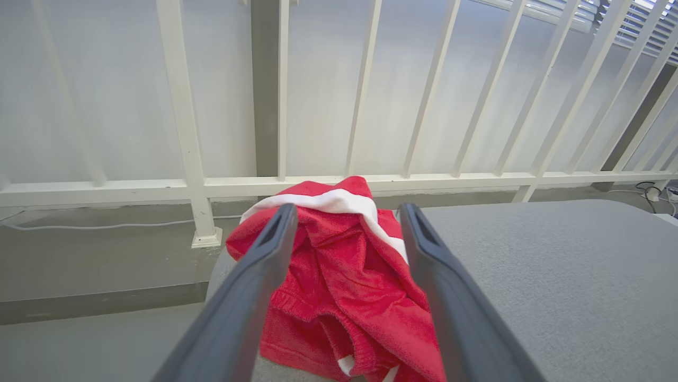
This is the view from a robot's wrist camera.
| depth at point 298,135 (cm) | 89.7 |
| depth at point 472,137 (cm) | 81.2 |
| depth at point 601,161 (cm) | 111.3 |
